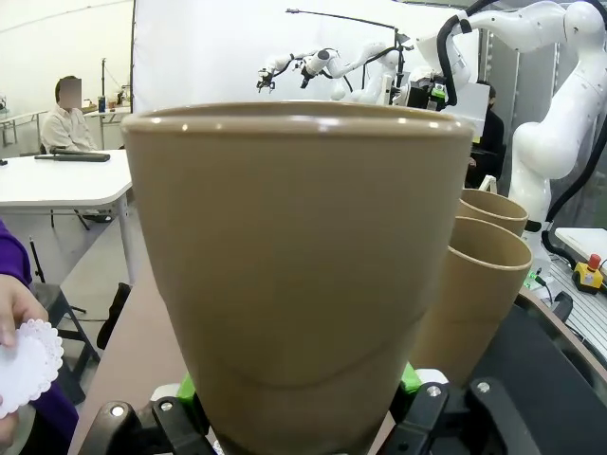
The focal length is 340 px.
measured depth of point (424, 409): 3.3 in.
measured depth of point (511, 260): 9.8 in.
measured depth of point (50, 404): 13.4 in.
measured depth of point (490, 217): 11.5 in.
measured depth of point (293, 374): 2.8 in.
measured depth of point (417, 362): 10.6 in.
